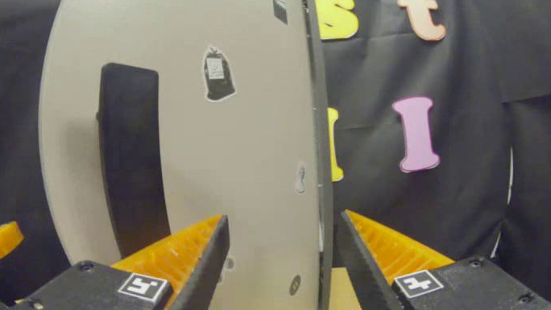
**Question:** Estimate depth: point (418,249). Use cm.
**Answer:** The depth is 9.7 centimeters.

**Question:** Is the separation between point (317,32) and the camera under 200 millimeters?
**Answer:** No.

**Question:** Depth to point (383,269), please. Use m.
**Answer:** About 0.092 meters.

